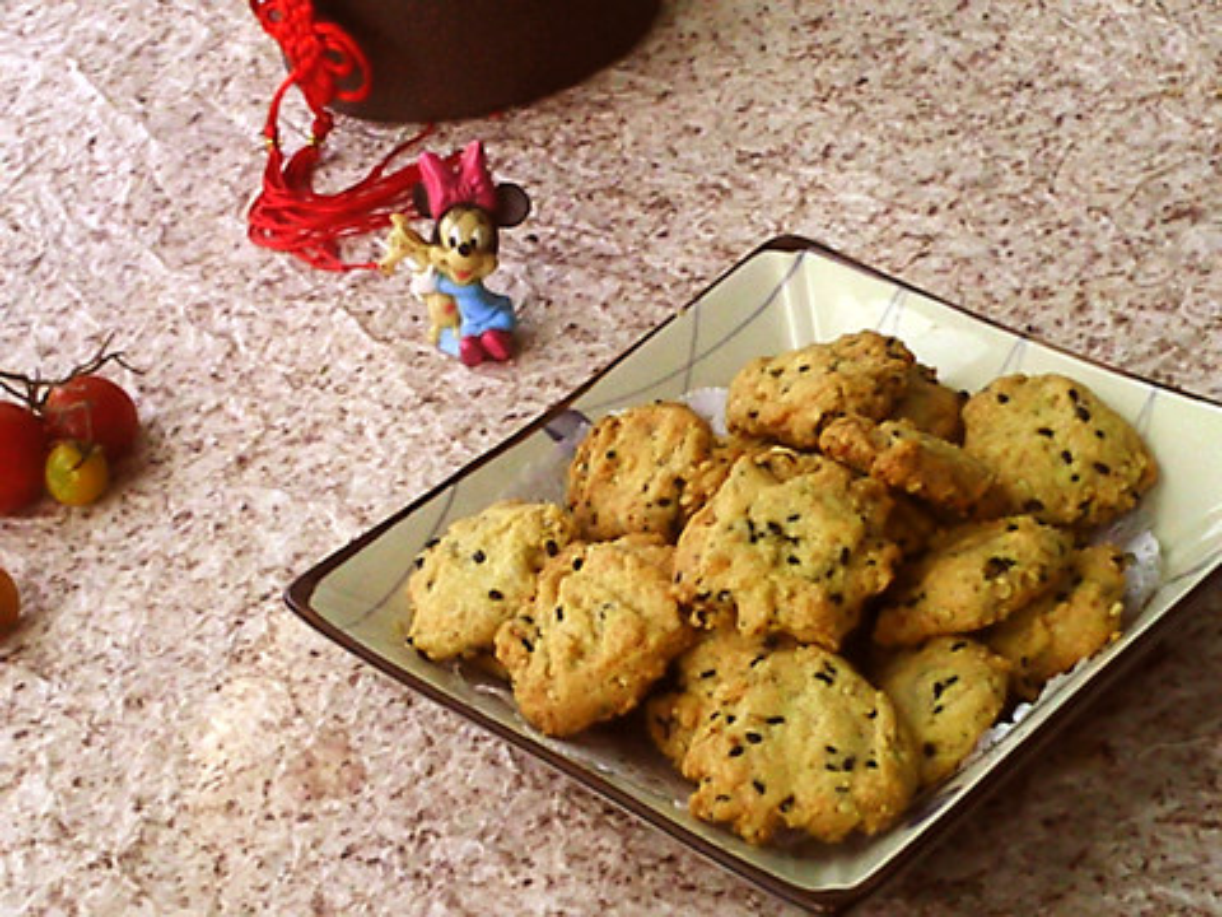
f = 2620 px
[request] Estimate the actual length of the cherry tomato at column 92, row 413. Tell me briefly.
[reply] It's about 2.6 cm long.
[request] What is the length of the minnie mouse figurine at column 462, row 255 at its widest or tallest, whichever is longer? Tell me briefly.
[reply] About 5.9 cm.
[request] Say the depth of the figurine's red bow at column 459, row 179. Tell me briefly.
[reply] 69.7 cm or so.
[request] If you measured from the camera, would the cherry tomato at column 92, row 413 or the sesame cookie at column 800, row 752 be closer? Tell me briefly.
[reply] The sesame cookie is the nearer one.
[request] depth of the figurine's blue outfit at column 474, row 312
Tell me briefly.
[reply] 71.4 cm or so.
